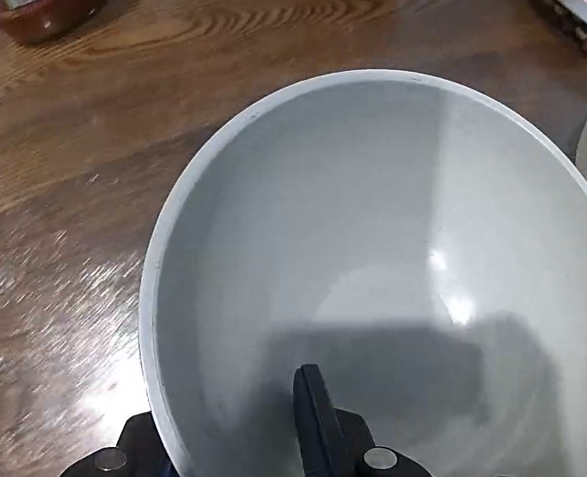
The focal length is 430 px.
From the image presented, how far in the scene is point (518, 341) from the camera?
0.430 ft

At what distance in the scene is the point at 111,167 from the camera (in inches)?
6.62

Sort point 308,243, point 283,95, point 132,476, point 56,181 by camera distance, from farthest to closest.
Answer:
1. point 56,181
2. point 308,243
3. point 283,95
4. point 132,476

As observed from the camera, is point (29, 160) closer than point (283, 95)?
No

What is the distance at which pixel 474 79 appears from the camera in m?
0.203

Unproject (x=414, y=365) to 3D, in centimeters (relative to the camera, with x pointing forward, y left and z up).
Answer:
(13.9, -4.2, -4.3)

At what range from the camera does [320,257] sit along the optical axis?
0.135 m

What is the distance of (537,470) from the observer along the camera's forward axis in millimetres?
99

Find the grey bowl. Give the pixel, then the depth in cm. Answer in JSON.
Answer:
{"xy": [390, 292], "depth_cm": 14.4}

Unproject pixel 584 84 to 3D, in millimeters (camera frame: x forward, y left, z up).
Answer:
(216, -187, 99)

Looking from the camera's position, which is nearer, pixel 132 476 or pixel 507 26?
pixel 132 476

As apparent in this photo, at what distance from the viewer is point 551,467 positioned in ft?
0.318

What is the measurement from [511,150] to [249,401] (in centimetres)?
11.0

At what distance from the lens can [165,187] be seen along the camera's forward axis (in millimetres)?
166

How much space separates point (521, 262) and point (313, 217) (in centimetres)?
7.3

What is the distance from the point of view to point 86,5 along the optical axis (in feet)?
0.628

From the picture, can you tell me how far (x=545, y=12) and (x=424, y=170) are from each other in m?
0.227
